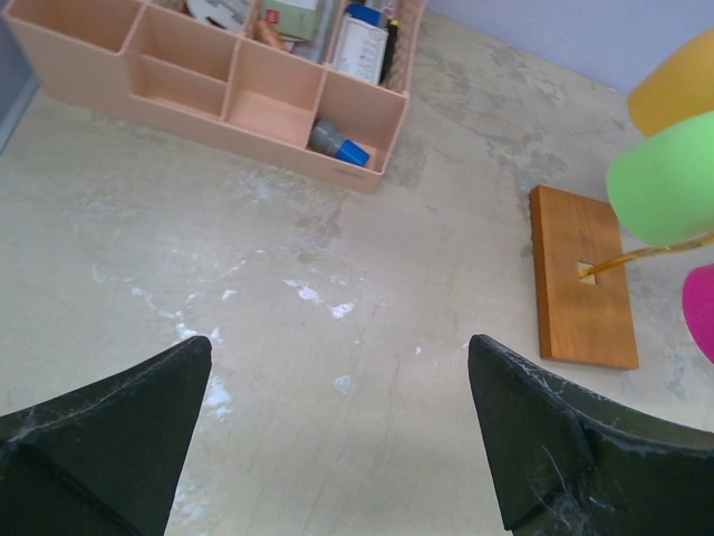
**Question:** What is the projected distance from the fingertips to the blue cap located at x=350, y=153 along the approach direction, in centimeters?
**Answer:** roughly 31.5 cm

